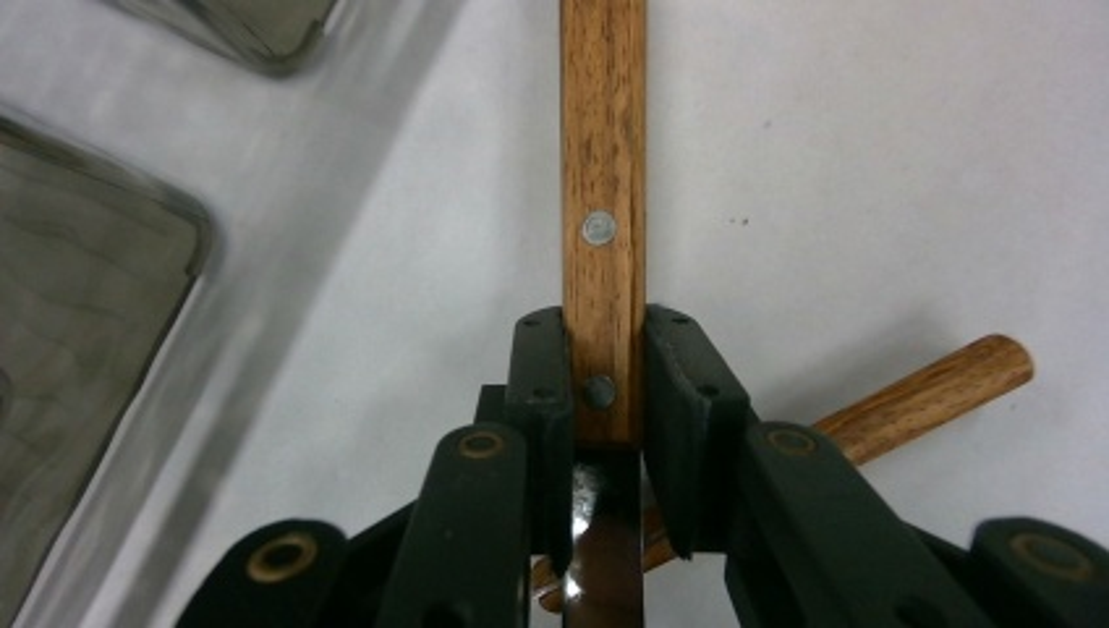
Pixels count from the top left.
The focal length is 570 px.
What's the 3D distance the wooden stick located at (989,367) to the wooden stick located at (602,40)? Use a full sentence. The real-world distance between the wooden stick located at (989,367) and the wooden stick located at (602,40) is approximately 0.089 m.
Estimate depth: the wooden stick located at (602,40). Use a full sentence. From the viewpoint of this photo, the wooden stick located at (602,40) is 0.097 m away.
